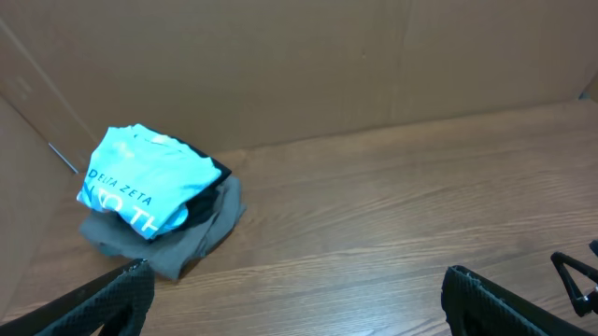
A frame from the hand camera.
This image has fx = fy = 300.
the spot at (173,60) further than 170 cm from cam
No.
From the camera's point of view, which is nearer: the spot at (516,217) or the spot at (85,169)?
The spot at (516,217).
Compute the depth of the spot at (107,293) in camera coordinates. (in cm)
~7.3 cm.
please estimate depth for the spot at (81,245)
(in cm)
~70.0 cm.
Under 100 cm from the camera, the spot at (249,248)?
Yes.
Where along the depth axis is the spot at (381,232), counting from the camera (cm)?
~68.3 cm.
